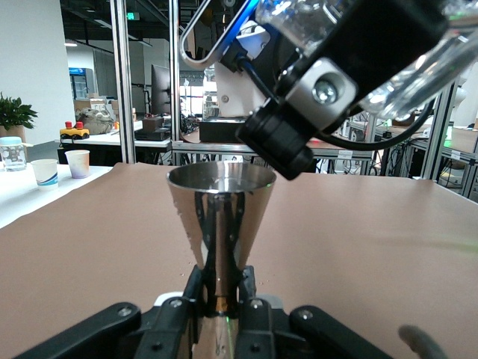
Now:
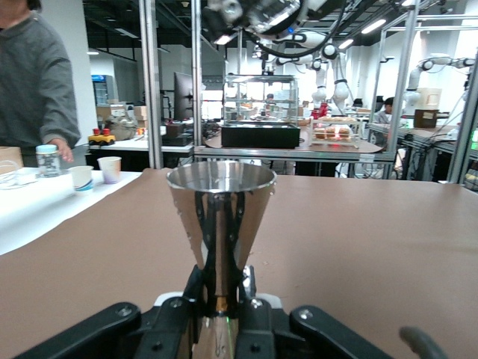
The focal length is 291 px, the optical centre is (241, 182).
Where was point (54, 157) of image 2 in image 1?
[19, 150]
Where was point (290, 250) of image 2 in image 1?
[258, 246]
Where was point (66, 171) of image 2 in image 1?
[29, 165]
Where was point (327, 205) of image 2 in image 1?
[301, 200]
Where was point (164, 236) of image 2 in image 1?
[128, 232]
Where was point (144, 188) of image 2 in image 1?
[115, 182]
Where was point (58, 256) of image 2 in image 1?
[8, 254]
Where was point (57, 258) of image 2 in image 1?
[7, 256]
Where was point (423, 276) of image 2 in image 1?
[390, 270]
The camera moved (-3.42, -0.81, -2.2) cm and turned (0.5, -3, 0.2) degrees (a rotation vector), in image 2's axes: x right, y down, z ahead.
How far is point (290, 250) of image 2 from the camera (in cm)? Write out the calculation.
In image 1: (258, 246)
Lens distortion: small
Corrected for the turn = (258, 246) rotated by (-0.5, 3, -0.2) degrees = (274, 249)
Shift in x = 274 - 290 = -16 px
Pixels from centre = 274 - 241 = 33 px
Depth = (focal length * move right - pixels from centre * move ahead) / shift = (291 * (-3.42) - 33 * (-2.2)) / (-16) = (-995.22 - (-72.6)) / (-16) = -922.62 / (-16) = 57.7 cm
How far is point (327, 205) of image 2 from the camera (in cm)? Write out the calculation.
In image 1: (301, 200)
Lens distortion: small
Corrected for the turn = (301, 200) rotated by (-0.5, 3, -0.2) degrees = (317, 203)
Shift in x = 317 - 327 = -10 px
Pixels from centre = 317 - 241 = 76 px
Depth = (focal length * move right - pixels from centre * move ahead) / shift = (291 * (-3.42) - 76 * (-2.2)) / (-10) = (-995.22 - (-167.2)) / (-10) = -828.02 / (-10) = 82.8 cm
